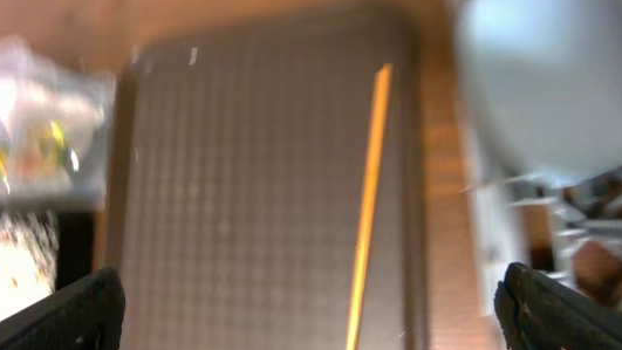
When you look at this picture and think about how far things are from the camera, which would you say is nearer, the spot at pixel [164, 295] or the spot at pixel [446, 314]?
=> spot at pixel [446, 314]
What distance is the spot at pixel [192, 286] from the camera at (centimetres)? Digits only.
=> 34.7
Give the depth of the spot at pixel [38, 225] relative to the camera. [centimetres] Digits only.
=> 42.9
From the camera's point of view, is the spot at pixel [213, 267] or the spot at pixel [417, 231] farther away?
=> spot at pixel [213, 267]
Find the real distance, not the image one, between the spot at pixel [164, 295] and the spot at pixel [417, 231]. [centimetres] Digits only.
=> 23.9
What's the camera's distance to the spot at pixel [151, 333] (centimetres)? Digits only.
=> 35.8
